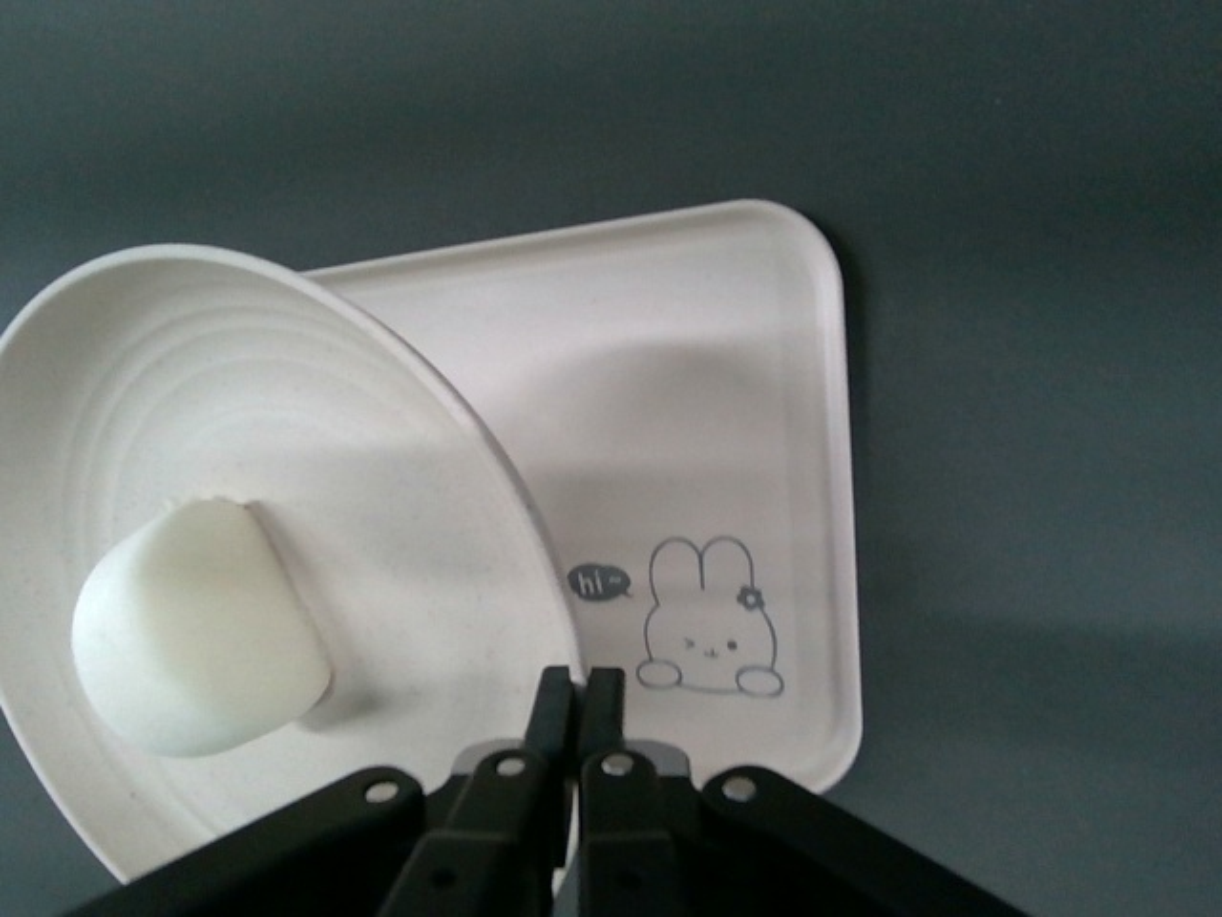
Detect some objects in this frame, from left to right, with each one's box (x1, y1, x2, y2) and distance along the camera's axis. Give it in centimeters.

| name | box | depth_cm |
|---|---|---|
| white plate | [0, 246, 579, 879] | 19.6 |
| white rounded block | [73, 499, 330, 757] | 18.4 |
| white rectangular tray | [311, 201, 861, 789] | 28.2 |

